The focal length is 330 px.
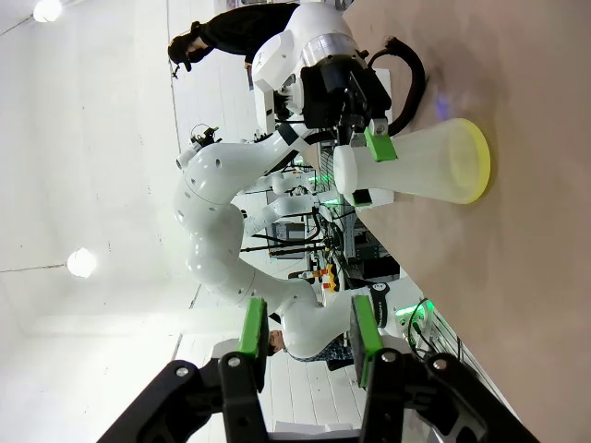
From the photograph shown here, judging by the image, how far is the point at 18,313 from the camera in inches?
141.05

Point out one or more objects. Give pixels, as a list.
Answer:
- flask (434, 171)

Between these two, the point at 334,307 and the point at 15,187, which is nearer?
the point at 334,307

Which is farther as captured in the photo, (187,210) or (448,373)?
(187,210)

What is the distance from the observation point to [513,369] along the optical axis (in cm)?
30.0

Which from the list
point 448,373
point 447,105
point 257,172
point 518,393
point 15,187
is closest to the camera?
point 448,373

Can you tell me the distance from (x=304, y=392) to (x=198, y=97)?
147.28 inches

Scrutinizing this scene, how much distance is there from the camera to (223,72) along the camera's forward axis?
4041 millimetres

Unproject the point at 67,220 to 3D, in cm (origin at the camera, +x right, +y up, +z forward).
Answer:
(-347.2, 9.3, 423.7)

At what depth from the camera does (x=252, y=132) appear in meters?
4.348

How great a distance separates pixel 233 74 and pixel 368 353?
4552 millimetres

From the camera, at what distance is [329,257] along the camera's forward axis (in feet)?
7.447

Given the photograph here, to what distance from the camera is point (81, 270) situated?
2.927m

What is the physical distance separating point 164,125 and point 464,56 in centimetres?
445.5

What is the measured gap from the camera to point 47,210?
4109 millimetres

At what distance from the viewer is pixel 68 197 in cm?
414.3

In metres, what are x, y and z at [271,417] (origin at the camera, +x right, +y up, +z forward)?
(-0.214, -1.573, 2.434)

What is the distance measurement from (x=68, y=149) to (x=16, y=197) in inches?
48.31
